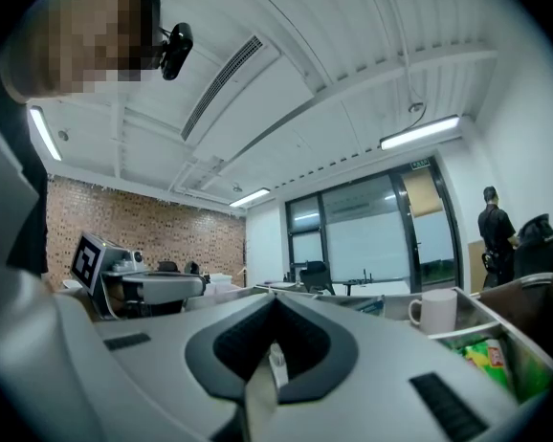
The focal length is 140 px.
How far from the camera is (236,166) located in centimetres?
270.7

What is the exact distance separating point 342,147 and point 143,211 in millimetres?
4381

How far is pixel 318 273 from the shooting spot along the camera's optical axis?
2.15 m

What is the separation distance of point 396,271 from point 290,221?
278.4 centimetres

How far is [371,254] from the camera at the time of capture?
2.63 meters

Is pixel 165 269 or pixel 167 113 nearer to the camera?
pixel 167 113

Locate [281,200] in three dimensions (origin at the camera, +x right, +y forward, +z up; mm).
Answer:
(150, 4107, 588)

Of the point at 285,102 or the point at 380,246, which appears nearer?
the point at 285,102

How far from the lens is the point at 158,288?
0.13 m

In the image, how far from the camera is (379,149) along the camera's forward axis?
7.687 ft

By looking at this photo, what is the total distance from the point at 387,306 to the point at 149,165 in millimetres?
3546

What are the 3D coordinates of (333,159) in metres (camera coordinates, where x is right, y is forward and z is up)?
(1.178, 2.750, 1.273)

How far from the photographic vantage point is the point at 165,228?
2.88 meters

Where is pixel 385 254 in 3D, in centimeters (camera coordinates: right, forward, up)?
(215.2, 245.8, -67.9)

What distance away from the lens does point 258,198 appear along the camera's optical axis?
13.747 feet

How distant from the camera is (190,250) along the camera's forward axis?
10.580 feet

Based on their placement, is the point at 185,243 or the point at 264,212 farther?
the point at 264,212

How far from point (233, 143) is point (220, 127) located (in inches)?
12.16

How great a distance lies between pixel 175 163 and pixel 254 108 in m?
1.95

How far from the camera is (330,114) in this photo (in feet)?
5.62

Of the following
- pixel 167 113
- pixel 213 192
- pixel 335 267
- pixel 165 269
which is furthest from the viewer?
pixel 213 192

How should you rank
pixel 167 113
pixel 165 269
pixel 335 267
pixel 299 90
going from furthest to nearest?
pixel 335 267 > pixel 165 269 > pixel 167 113 > pixel 299 90

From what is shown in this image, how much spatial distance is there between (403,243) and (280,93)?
312.6cm
